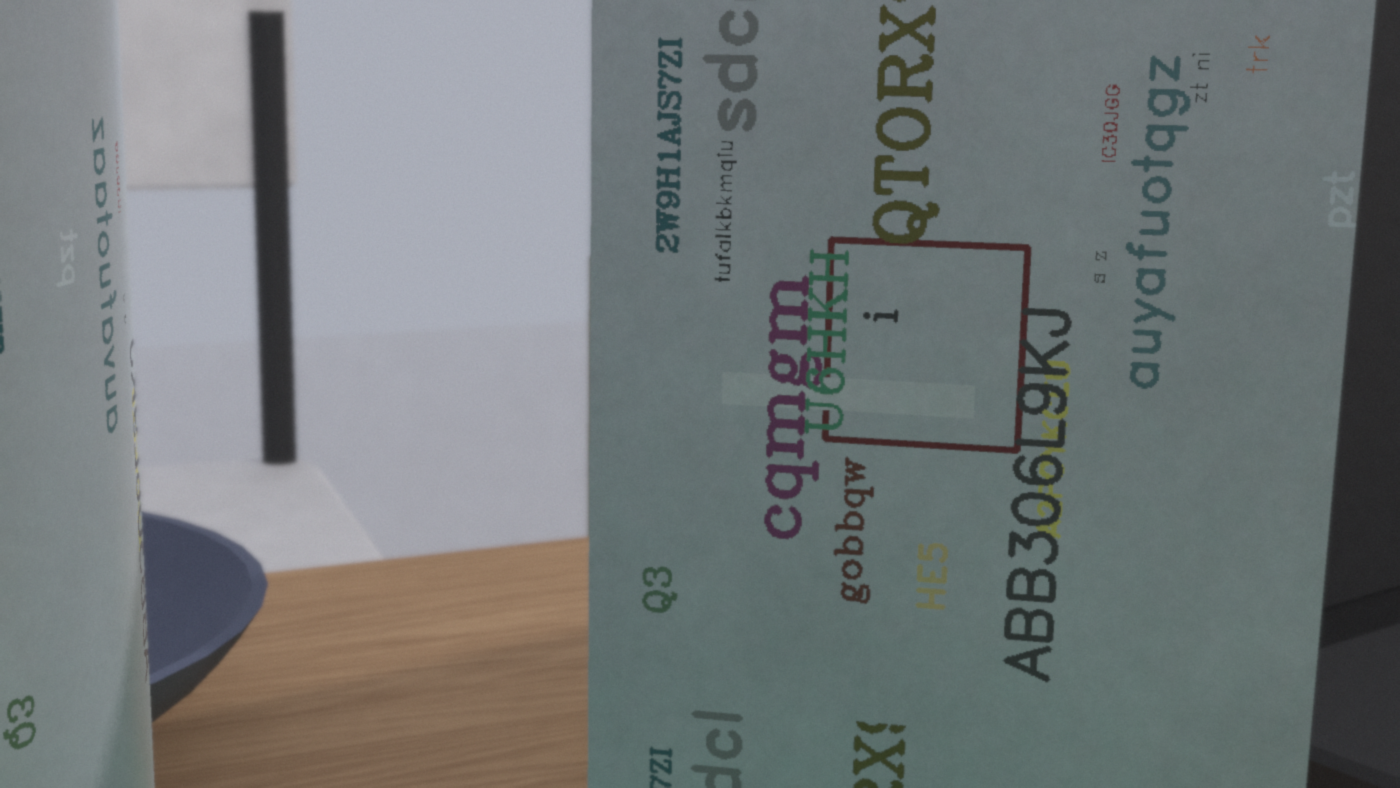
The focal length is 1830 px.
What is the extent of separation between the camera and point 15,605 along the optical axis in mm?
166

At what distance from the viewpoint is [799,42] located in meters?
0.234

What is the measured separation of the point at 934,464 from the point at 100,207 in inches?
4.45

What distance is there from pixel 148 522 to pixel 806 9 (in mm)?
229

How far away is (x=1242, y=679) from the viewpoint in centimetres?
23.8

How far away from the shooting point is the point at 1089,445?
0.775 feet

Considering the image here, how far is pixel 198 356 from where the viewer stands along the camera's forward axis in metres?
4.418

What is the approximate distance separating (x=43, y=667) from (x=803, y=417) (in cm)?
10.7

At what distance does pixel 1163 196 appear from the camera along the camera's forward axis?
0.228 m

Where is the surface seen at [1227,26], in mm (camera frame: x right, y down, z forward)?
(64, -45, 223)

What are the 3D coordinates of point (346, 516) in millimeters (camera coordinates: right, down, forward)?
(-258, 89, 1333)

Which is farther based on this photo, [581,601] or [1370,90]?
[581,601]

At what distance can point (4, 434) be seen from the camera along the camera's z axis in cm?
16.3

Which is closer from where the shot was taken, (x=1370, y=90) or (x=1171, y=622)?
(x=1171, y=622)

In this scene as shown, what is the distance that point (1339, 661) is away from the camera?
0.379 meters

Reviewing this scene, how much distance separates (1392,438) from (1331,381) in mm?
187

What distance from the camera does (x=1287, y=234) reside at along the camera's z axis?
0.226m

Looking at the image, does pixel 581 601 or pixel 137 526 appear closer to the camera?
pixel 137 526

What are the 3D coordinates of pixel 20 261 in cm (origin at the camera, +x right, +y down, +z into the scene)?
(-6.1, -1.2, 16.3)

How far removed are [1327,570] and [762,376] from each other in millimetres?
194

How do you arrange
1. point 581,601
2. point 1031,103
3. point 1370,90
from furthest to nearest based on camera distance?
point 581,601 > point 1370,90 > point 1031,103

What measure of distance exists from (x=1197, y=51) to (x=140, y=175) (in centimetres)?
129.0

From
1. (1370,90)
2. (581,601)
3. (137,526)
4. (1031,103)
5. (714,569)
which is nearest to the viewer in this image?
(137,526)
